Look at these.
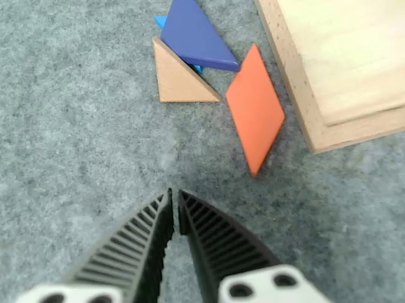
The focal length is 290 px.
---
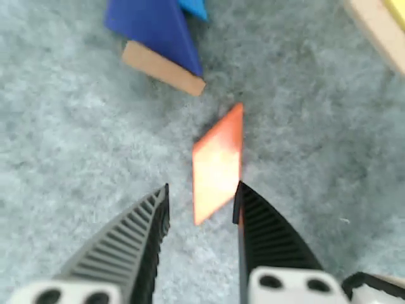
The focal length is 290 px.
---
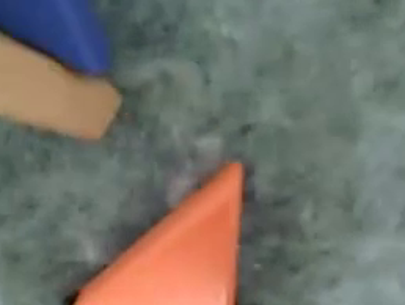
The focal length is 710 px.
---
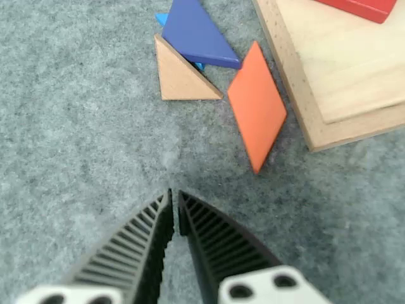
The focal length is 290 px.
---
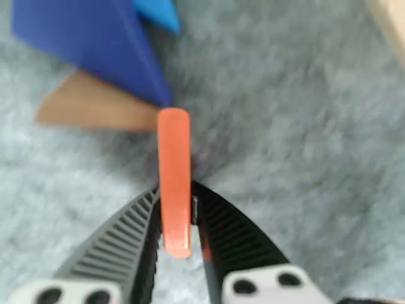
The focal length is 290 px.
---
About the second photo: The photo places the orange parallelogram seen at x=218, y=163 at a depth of 15.1 centimeters.
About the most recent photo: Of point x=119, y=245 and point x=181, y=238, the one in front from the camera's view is point x=119, y=245.
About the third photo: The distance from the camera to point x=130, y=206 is 11.0 centimeters.
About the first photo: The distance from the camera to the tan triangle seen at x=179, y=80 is 14.7 centimeters.
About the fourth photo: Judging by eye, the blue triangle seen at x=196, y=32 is 15.6 centimeters from the camera.
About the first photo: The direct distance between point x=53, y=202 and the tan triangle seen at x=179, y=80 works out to 9.0 centimeters.
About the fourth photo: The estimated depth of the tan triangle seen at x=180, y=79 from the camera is 14.7 centimeters.
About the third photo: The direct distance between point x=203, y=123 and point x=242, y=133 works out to 0.6 centimeters.
